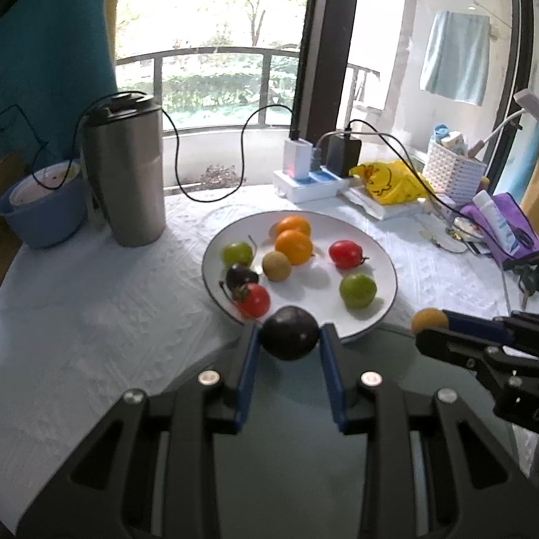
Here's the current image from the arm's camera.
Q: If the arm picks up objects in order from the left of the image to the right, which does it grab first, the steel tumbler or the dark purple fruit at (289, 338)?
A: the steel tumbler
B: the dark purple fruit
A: A
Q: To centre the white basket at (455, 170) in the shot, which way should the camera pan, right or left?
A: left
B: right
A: B
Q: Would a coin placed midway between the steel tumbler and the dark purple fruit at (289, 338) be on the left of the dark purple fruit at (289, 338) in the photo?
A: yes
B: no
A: A
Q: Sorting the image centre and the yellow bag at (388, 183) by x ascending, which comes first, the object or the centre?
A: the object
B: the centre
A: B
